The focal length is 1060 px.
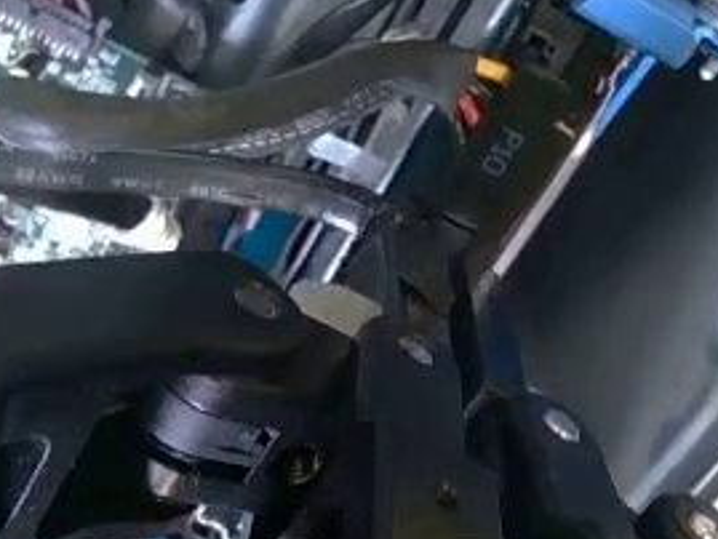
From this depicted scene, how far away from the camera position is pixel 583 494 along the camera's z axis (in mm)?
110

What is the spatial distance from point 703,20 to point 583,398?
0.10m

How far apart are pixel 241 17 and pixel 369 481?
217 millimetres

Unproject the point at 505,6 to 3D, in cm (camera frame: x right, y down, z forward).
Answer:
(2.0, -3.5, 14.4)

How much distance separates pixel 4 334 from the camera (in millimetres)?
88

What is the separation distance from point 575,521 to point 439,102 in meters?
0.07

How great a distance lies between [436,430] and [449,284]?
38 mm

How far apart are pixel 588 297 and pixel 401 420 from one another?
0.14 metres

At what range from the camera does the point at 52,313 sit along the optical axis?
93 mm

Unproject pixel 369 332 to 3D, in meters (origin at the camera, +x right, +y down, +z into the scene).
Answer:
(0.001, 0.007, 0.122)

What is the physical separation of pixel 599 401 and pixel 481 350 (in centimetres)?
9.4

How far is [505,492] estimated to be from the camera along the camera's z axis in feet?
0.37

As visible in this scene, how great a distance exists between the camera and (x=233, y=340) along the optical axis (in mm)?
102

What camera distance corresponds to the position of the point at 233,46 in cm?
29.2

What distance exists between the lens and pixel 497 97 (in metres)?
0.15

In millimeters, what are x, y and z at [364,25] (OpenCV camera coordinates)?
(1, -48, 213)

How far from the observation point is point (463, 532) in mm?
89

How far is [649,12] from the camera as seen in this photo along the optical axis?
0.451 ft
